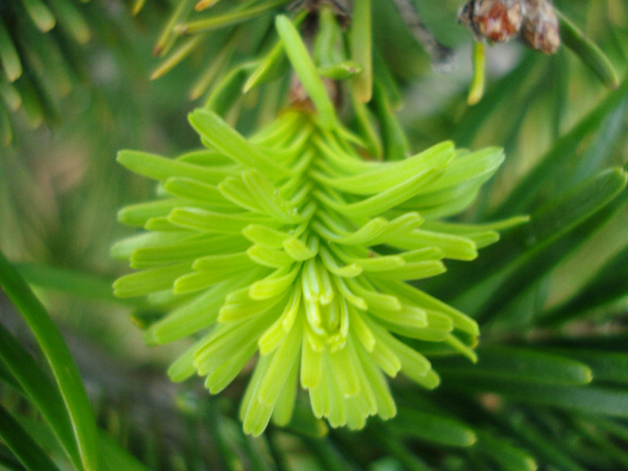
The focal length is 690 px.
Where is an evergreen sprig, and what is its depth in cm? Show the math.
Location: (304, 257)
Edges: (121, 218), (473, 257)
Apparent span = √((473 − 121)² + (257 − 218)²) = 354 px
Actual span ≈ 3.5 cm
Depth = focal length × actual span / apparent span = 690 × 3.5 / 354 = 6.8 cm
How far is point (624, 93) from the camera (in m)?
0.081
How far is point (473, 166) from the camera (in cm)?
6.9
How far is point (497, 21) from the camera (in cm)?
7.3
